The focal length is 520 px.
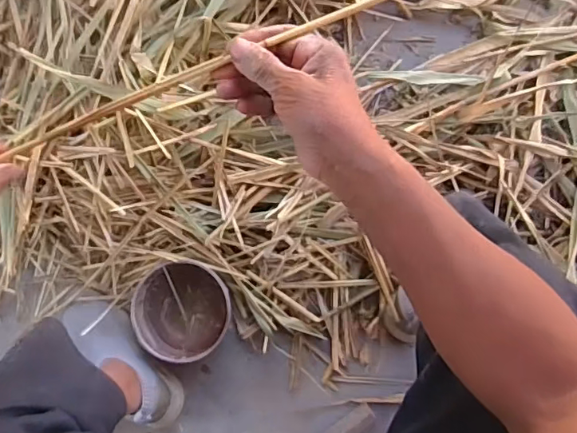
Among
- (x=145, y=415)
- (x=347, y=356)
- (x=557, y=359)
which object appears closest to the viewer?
(x=557, y=359)

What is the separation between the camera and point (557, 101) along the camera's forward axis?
35.89 inches

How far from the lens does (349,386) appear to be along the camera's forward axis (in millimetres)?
889

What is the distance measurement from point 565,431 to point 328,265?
578 mm

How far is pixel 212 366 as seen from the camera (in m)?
0.92

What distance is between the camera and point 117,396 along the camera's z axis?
719mm

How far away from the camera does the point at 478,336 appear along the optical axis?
36.4 centimetres

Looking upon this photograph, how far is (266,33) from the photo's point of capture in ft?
1.30

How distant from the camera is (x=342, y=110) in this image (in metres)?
0.36

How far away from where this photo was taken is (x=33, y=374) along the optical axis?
0.59 metres

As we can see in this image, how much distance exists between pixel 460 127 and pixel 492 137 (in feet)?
0.20

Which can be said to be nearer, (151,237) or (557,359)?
(557,359)

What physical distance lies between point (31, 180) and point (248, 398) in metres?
0.52

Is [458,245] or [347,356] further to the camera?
[347,356]

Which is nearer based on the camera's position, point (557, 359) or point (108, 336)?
point (557, 359)

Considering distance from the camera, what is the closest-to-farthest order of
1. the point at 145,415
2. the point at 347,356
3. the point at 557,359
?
1. the point at 557,359
2. the point at 145,415
3. the point at 347,356

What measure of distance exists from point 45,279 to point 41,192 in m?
0.16

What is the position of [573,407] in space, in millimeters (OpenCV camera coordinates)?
(176, 118, 323)

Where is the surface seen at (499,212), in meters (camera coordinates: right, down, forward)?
(0.345, -0.006, 0.855)

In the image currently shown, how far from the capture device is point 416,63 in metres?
0.96

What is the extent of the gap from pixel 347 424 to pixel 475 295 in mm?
604

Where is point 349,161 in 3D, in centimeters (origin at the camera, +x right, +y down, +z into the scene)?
(4.3, -3.8, 36.4)

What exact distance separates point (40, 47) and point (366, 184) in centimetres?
67.6
